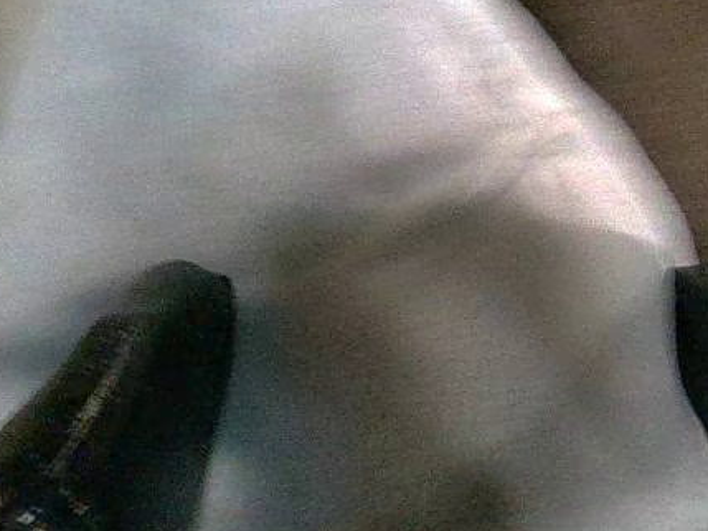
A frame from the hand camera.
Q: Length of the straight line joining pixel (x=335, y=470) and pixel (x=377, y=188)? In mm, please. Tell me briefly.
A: The distance of pixel (x=335, y=470) from pixel (x=377, y=188) is about 41mm.
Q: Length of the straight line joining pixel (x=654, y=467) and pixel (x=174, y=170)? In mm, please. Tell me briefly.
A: The distance of pixel (x=654, y=467) from pixel (x=174, y=170) is about 83mm.
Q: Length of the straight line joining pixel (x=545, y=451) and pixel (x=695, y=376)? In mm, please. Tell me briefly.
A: The distance of pixel (x=545, y=451) from pixel (x=695, y=376) is about 24mm.
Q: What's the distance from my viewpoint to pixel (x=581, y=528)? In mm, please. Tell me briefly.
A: The depth of pixel (x=581, y=528) is 88mm.
